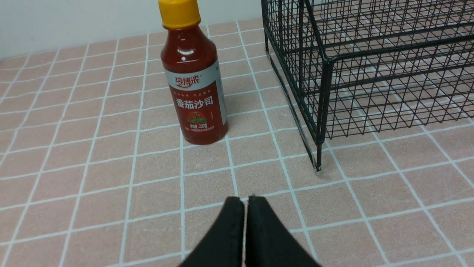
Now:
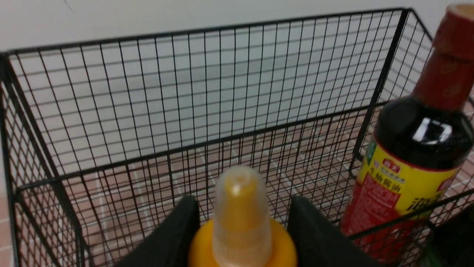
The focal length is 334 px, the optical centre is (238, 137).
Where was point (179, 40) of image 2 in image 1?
out of view
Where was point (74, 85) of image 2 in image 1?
out of view
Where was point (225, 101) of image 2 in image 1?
out of view
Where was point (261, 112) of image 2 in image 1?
out of view
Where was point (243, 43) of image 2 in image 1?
out of view
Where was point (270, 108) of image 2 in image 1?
out of view
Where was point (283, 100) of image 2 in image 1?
out of view
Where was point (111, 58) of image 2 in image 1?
out of view
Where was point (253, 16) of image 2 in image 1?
out of view
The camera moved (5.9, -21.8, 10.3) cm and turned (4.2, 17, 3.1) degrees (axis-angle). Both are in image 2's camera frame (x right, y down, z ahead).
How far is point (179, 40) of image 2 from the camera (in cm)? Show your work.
Match in image 1: out of view, so can't triangulate
Depth ≈ 36.6 cm
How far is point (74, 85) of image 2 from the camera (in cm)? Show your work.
Match in image 1: out of view, so can't triangulate
Depth ≈ 35.5 cm
